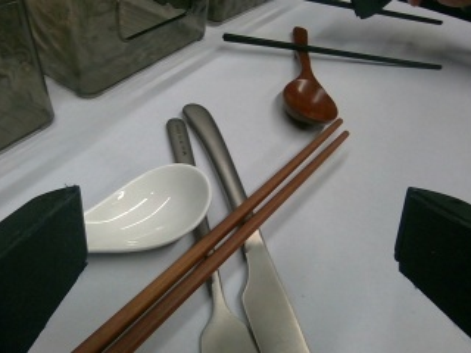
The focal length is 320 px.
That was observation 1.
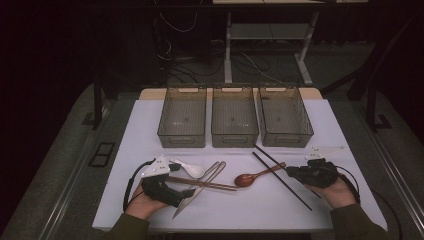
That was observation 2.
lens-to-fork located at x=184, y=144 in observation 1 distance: 8 in
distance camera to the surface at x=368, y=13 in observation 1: 12 in
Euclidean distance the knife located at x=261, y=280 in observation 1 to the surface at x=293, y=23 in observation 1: 13 in
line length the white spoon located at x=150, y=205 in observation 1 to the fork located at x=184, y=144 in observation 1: 2 in
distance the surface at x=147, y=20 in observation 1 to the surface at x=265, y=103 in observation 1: 4 in
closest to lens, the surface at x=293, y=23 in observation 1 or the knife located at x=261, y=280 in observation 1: The knife located at x=261, y=280 in observation 1
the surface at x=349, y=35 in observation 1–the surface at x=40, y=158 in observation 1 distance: 14 in
